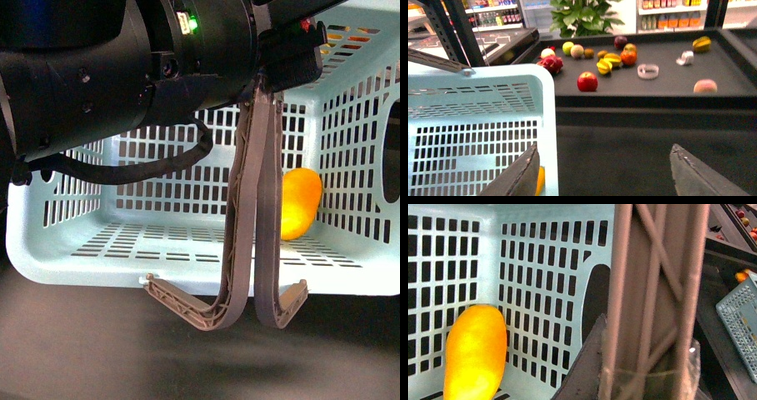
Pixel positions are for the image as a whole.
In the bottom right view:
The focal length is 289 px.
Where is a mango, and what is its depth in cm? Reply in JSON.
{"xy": [475, 359], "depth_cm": 29.0}
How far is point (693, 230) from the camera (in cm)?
6.1
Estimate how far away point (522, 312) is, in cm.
32.7
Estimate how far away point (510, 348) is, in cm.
34.1
